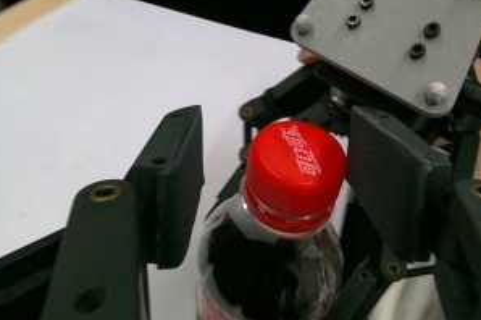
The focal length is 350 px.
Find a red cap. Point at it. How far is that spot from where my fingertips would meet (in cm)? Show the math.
Where the fingertips would meet: pixel (284, 137), depth ≈ 11.2 cm
Red cap: pixel (294, 172), depth ≈ 10.3 cm
Forward = object depth - fingertip depth = 10.3 - 11.2 = -0.9 cm
Right of the fingertips ≈ 0.2 cm
Down from the fingertips ≈ 1.0 cm
Total distance = √(forward² + right² + down²) = √((-0.9)² + 0.2² + 1.0²) = 1.4 cm
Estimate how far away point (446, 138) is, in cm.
14.8
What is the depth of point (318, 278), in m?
0.123
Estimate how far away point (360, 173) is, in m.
0.103
